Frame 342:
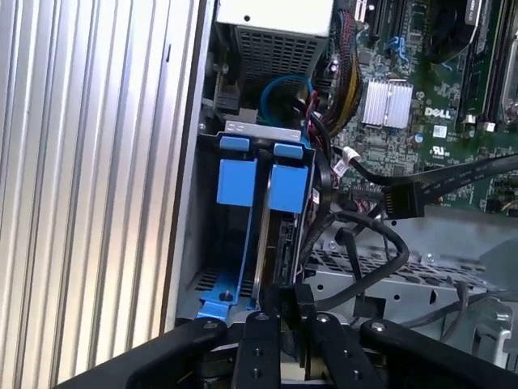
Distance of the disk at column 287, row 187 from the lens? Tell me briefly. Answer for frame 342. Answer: The disk at column 287, row 187 sits about 7.3 inches away.
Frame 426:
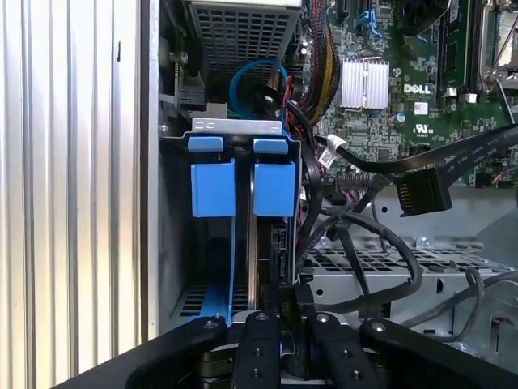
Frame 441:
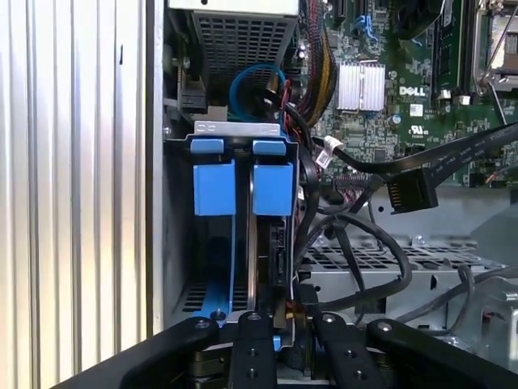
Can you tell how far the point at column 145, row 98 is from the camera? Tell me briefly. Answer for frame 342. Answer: Approximately 13.2 inches.
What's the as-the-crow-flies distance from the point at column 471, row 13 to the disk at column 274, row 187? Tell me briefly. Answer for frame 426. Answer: 10.5 inches or so.
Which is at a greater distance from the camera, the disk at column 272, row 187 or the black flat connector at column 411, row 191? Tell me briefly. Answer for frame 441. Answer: The disk, it's more distant.
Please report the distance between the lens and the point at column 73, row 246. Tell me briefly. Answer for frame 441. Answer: Roughly 12.1 inches from the viewpoint.
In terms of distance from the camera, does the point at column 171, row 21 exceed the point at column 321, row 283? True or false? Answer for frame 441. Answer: False.
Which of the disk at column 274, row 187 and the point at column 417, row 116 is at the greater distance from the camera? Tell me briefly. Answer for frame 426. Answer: The point at column 417, row 116 is further away.
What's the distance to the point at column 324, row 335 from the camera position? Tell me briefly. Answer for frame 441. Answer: Roughly 4.1 inches.
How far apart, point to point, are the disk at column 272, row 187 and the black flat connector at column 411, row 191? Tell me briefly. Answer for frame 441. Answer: Best guess: 2.8 inches.
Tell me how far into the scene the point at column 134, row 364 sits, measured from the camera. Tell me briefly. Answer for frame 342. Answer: The point at column 134, row 364 sits about 3.5 inches away.
